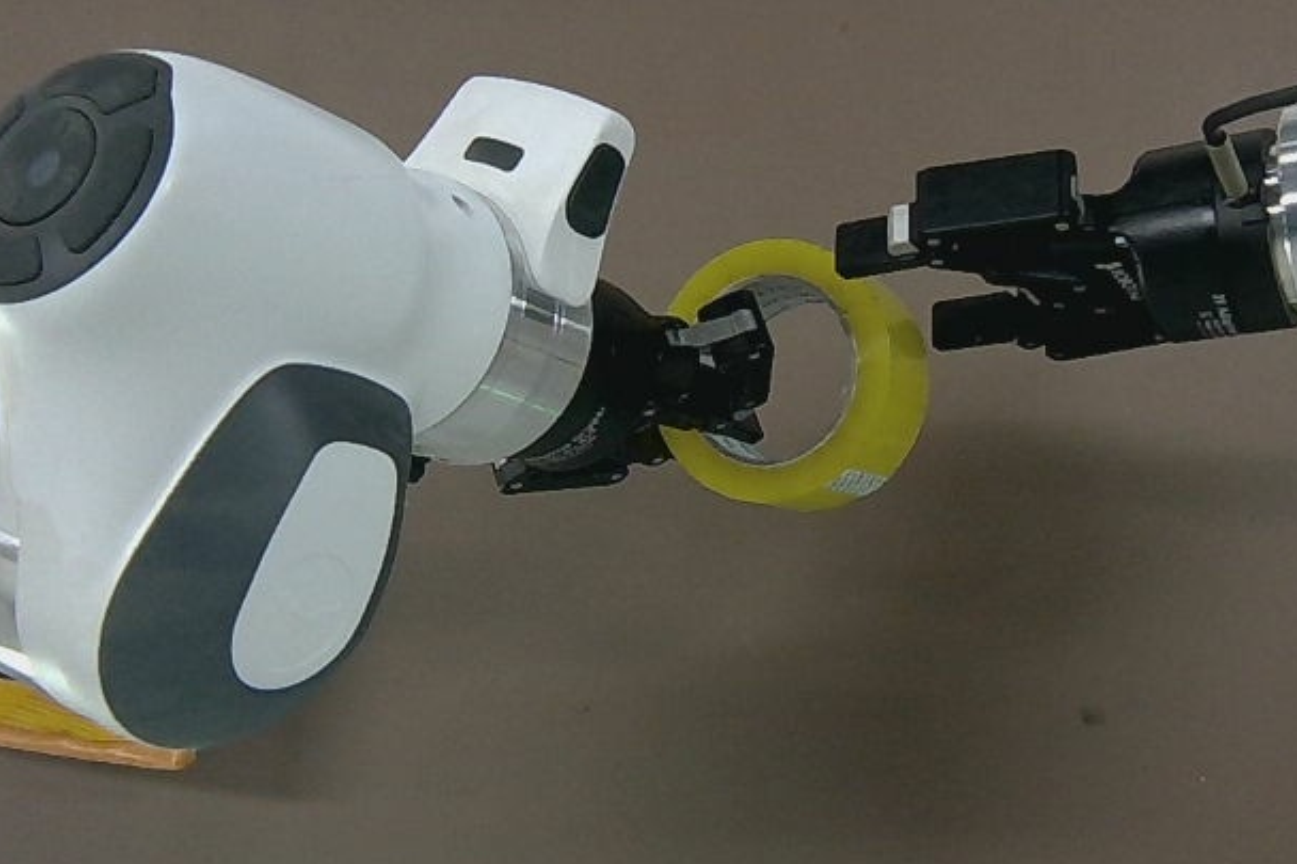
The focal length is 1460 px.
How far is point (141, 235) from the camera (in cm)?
33.7
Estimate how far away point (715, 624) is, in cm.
84.2
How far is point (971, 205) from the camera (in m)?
0.53
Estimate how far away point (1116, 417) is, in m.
0.85
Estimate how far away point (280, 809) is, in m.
0.83
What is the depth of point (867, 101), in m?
0.87
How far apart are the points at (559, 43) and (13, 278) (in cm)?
56.4
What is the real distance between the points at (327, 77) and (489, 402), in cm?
50.1
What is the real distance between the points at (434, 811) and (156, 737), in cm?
48.5
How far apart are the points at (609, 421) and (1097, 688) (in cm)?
42.8
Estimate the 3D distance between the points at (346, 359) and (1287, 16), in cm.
66.5
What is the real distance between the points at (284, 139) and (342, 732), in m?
0.56
